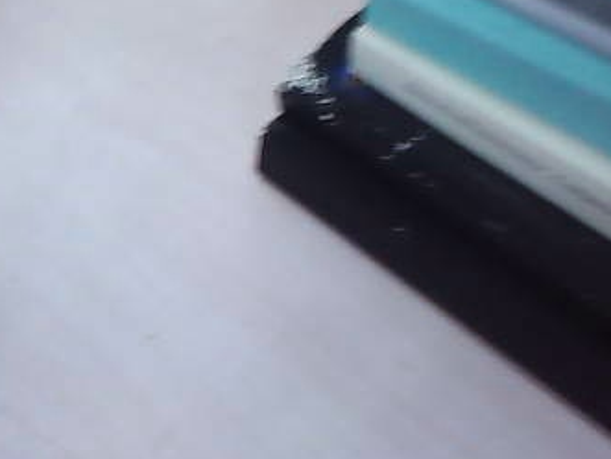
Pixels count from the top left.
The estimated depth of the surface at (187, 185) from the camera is 15 inches.
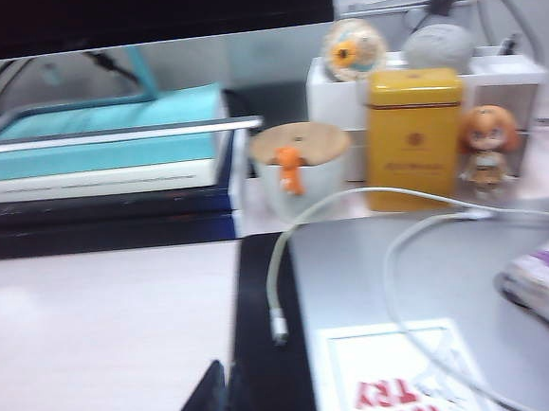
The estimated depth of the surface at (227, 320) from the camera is 14 inches.
